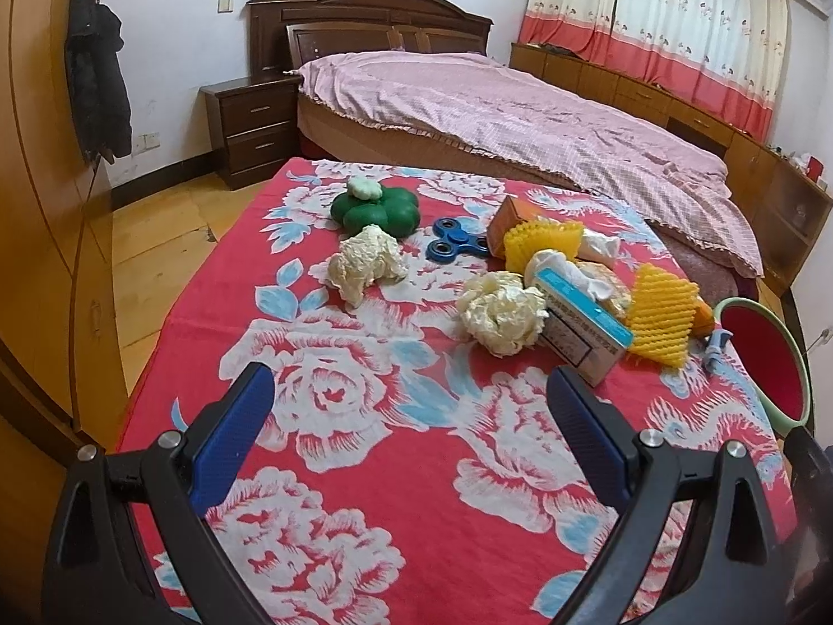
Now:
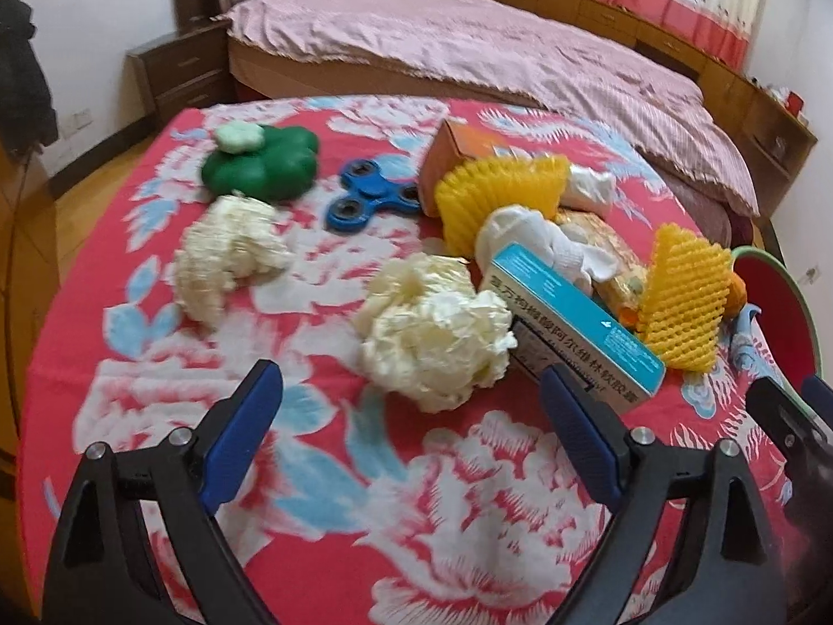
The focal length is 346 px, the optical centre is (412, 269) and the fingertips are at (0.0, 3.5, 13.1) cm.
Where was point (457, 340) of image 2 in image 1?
[518, 307]
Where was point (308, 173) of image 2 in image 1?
[415, 221]
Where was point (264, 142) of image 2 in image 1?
[382, 194]
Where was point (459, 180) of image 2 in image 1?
[518, 232]
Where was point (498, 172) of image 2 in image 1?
[540, 229]
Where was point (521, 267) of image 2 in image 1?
[552, 279]
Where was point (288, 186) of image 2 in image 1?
[402, 228]
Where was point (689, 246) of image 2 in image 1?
[660, 277]
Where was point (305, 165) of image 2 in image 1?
[413, 215]
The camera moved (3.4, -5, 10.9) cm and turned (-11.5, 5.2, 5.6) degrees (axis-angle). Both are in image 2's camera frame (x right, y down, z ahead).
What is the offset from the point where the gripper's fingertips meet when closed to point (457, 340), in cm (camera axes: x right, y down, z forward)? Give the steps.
Match in image 1: (518, 307)
Lens distortion: small
Corrected for the turn = (518, 307) rotated by (11.5, -5.2, -5.6) degrees = (484, 229)
Disparity in y = 229 - 340 = -111 px
Pixels from centre = 229 - 269 = -40 px
Depth = (focal length * move down - pixels from centre * move ahead) / disparity = (346 * (-5) - (-40) * 10.9) / (-111) = (-1730 - (-436)) / (-111) = -1294 / (-111) = 11.7 cm
Right of the camera = (x - centre x) * depth / focal length = (457 - 412) * 11.7 / 346 = 1.5 cm
Down from the camera = (y - centre y) * depth / focal length = (340 - 269) * 11.7 / 346 = 2.4 cm
From the fingertips = (right, down, depth) - fingertips = (1.5, 2.4, 11.7) - (0.0, 3.5, 13.1) = (1.5, -1.1, -1.4) cm
Would the fingertips close on that exact spot? maybe
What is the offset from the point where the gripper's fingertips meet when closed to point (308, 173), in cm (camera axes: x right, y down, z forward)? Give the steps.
Match in image 1: (415, 221)
Lens distortion: too large to triangulate
Depth by eye: about 22.2 cm
Right of the camera: about -7.1 cm
Down from the camera: about -6.6 cm
From the fingertips = (right, down, depth) - fingertips = (-7.1, -6.6, 22.2) - (0.0, 3.5, 13.1) = (-7.1, -10.1, 9.1) cm
Would the fingertips close on that exact spot? no
